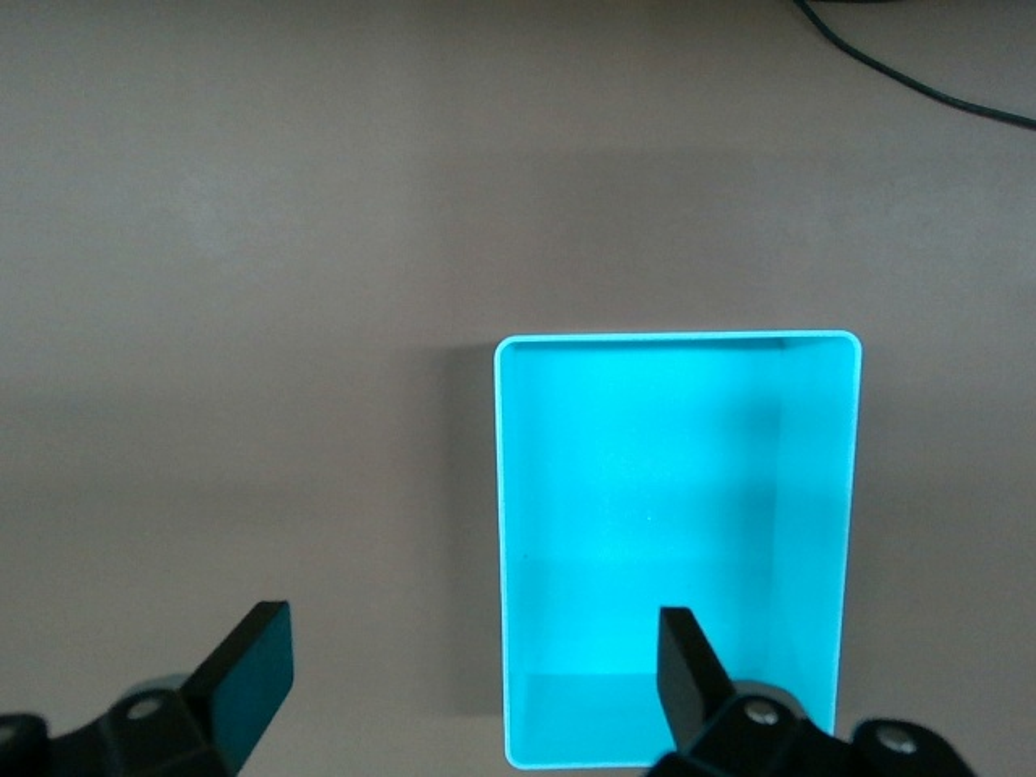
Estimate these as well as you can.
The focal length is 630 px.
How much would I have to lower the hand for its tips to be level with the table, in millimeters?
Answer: 358
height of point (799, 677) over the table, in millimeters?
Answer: 58
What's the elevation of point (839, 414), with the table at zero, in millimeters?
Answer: 85
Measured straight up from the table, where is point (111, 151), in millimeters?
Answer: 0
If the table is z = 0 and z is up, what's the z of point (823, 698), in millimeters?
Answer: 91
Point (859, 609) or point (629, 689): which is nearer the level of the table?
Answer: point (859, 609)
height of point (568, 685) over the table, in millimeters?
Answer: 17
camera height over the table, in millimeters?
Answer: 512
